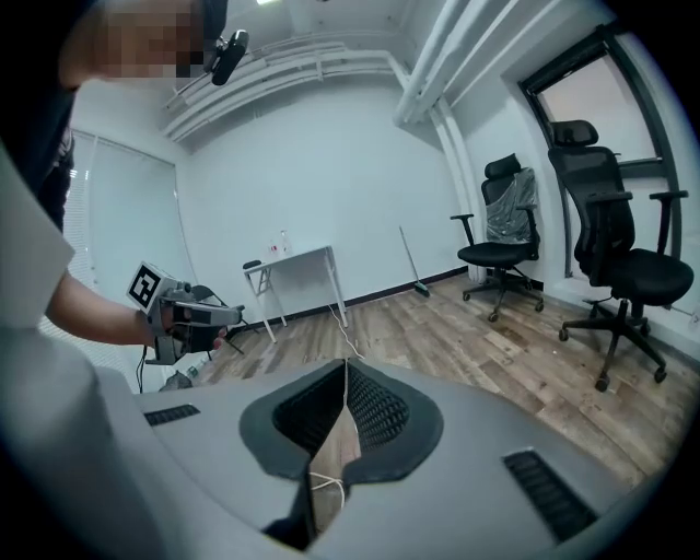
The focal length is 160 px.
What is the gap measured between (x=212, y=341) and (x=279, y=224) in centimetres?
177.3

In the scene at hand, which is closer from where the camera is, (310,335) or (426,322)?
(426,322)

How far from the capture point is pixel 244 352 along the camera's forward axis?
1.445 meters

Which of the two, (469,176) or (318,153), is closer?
(469,176)

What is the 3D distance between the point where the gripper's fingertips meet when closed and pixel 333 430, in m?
0.787

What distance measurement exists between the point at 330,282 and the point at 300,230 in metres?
0.698

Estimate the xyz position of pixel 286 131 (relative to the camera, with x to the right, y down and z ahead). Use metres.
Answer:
(-0.751, -1.774, 1.526)

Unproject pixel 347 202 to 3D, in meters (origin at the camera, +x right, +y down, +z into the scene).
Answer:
(-0.013, -0.848, 1.742)

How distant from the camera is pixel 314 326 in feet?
5.502

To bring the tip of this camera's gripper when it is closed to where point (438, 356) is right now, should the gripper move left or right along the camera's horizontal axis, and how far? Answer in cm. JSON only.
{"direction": "right", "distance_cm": 53.6}

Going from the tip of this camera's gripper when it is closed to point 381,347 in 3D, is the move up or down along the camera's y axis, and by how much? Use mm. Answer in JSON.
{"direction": "down", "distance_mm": 429}

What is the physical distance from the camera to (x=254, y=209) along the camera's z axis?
5.607ft

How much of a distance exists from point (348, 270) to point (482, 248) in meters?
1.352

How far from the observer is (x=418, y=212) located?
5.878 feet

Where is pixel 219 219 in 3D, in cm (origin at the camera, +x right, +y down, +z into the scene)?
(-162.7, -75.3, 170.5)

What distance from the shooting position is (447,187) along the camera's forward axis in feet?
5.685

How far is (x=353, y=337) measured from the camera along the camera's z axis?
1312 millimetres

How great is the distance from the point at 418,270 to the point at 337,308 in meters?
1.097

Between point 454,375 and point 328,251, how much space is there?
1536mm

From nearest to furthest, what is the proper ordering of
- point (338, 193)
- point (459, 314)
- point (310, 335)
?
point (459, 314) < point (310, 335) < point (338, 193)

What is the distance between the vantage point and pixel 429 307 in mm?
1417

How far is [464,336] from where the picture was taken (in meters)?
0.920

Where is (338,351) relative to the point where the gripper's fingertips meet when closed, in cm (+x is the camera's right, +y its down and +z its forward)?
(-6.7, 49.4, 107.4)

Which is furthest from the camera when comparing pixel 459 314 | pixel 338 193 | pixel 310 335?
pixel 338 193

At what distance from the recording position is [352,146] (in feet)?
5.262

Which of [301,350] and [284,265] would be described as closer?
[301,350]

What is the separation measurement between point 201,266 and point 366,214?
2264 mm
